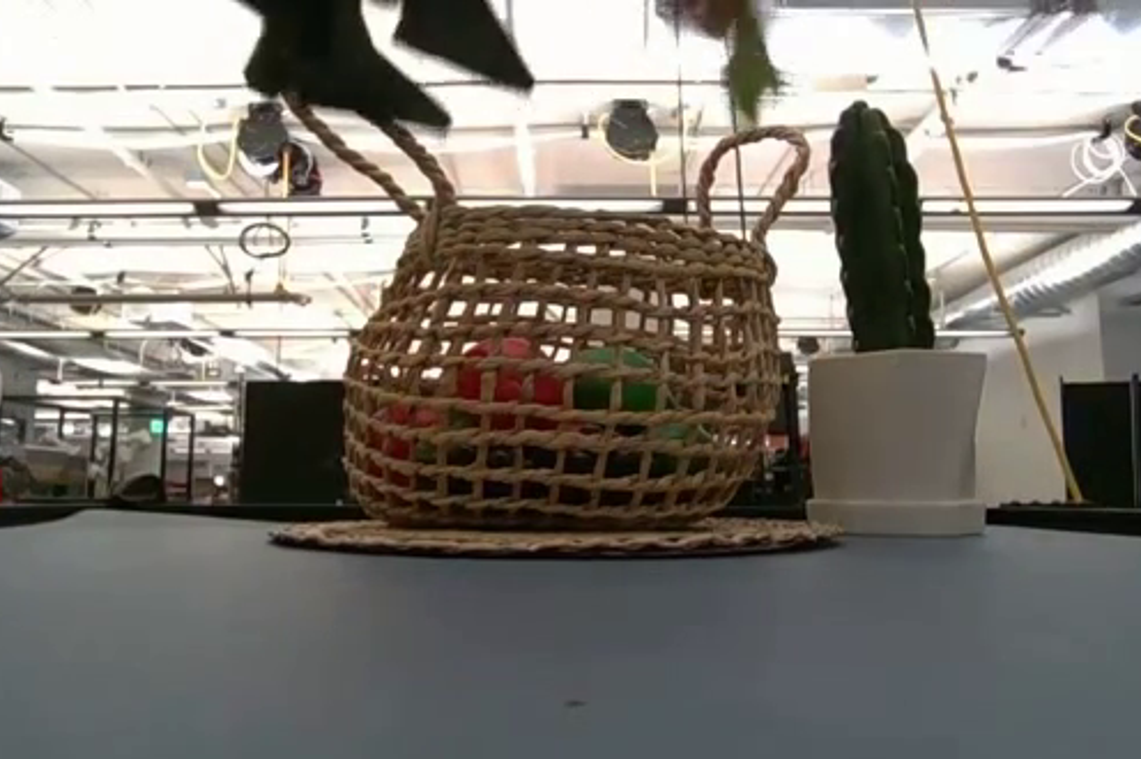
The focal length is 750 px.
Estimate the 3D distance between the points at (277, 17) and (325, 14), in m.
0.02
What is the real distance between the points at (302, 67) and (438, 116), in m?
0.07
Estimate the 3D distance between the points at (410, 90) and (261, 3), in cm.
9.6
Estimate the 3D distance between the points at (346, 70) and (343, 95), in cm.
1.3
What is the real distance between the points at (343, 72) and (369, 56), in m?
0.02
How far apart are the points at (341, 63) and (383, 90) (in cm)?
2.3
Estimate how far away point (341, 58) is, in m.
0.38
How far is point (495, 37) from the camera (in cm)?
32.3
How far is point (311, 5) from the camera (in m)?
0.30
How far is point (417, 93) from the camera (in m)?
0.40
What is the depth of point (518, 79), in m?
0.34
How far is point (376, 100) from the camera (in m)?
0.39
